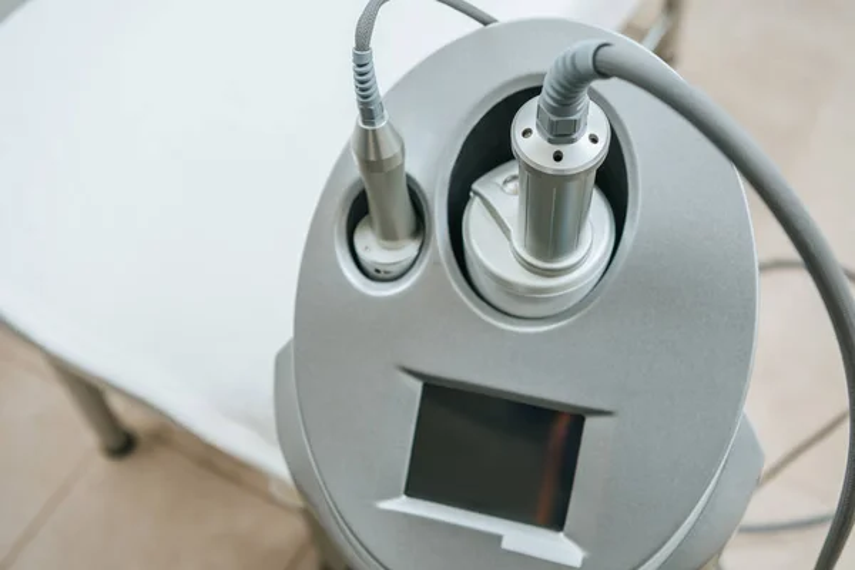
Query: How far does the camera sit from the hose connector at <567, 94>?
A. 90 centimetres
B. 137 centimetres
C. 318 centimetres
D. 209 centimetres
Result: A
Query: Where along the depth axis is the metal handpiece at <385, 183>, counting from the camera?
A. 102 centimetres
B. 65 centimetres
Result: A
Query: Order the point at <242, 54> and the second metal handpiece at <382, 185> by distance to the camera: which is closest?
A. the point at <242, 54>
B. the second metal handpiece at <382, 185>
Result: B
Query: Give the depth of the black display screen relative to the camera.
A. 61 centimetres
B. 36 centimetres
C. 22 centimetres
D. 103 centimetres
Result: D
